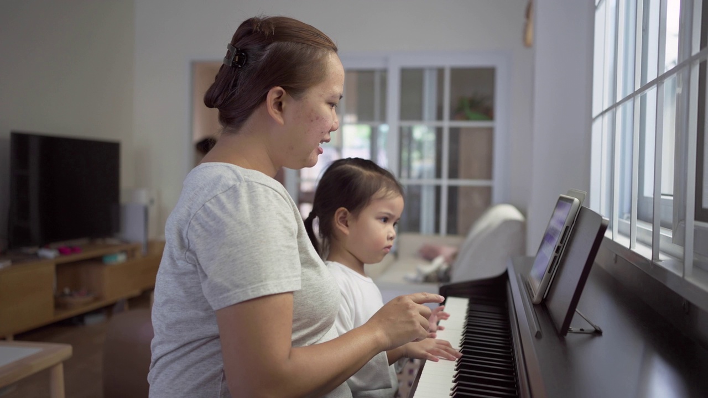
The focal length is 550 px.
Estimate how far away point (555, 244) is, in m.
1.150
